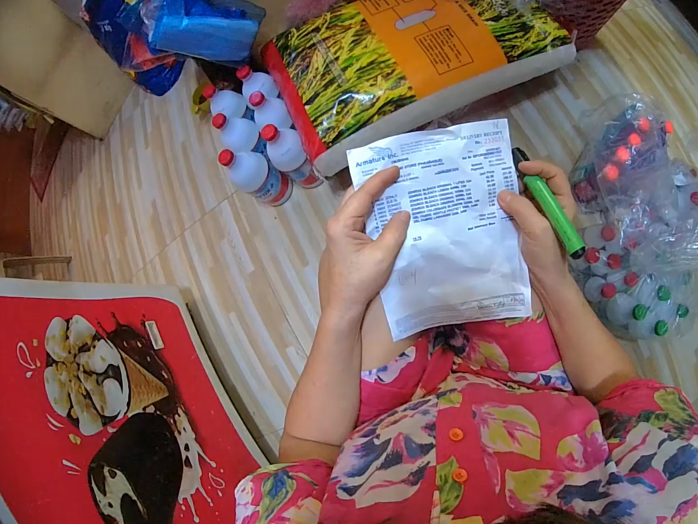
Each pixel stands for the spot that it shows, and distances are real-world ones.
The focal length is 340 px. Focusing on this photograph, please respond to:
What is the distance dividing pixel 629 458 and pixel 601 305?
0.515 m

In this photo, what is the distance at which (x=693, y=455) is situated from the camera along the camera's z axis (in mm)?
115

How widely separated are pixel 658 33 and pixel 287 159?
1312mm

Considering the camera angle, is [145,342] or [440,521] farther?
[145,342]

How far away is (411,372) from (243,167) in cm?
49.6

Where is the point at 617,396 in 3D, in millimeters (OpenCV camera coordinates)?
(259, 144, 237)

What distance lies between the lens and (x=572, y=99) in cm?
67.3

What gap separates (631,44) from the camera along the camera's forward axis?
24.01 inches

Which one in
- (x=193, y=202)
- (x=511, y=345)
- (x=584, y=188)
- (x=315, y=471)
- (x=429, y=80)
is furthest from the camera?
(x=193, y=202)

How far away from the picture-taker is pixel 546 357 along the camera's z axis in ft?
1.130

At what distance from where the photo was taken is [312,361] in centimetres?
34.6

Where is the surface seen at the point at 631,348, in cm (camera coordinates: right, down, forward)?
(69.4, 23.7, 60.3)

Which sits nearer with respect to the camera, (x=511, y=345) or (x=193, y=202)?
(x=511, y=345)

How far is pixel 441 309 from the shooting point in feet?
1.193

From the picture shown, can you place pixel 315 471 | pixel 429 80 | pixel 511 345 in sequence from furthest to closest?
pixel 429 80 → pixel 511 345 → pixel 315 471

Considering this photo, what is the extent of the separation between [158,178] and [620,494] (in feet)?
4.013

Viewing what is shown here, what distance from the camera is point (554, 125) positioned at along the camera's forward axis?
677 millimetres

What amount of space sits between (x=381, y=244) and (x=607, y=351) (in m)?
0.283

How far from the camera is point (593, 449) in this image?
183 mm

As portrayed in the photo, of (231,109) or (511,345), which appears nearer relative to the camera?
(511,345)

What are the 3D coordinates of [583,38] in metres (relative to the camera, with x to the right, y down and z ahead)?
(0.596, -0.609, 0.586)

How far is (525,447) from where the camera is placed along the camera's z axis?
0.721 ft

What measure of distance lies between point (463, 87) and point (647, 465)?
0.639 meters
